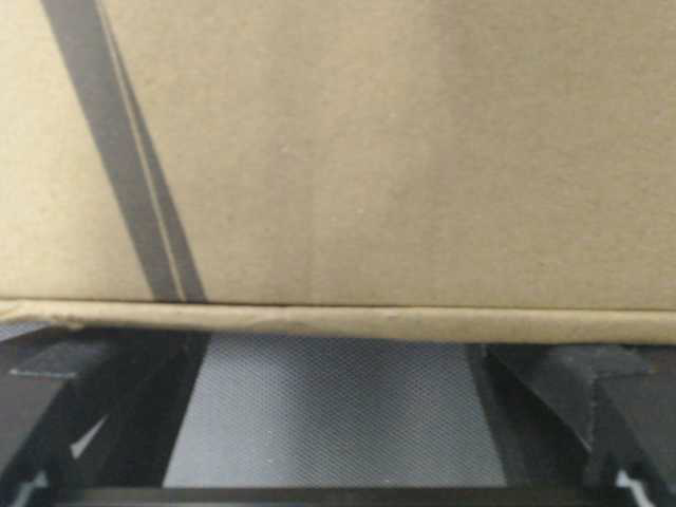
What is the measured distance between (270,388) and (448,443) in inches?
1.95

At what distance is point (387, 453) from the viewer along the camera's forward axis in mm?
184

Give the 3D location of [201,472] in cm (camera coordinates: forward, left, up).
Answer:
(18.6, 3.6, -5.7)

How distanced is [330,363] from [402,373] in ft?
0.063

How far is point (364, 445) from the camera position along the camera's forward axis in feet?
0.603

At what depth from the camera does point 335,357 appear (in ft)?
0.592

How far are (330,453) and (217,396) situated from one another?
0.034 meters

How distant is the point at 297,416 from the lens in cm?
18.3

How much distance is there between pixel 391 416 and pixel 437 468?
0.063 feet

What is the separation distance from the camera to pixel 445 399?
18.2 cm

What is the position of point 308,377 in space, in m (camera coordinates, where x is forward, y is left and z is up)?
(0.181, 0.007, -0.030)

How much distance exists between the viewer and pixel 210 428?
0.184 m

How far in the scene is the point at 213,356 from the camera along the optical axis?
18.1cm

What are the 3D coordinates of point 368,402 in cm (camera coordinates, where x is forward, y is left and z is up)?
(18.2, -0.9, -3.7)

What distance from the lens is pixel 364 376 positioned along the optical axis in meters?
0.181

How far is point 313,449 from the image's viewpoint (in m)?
0.184
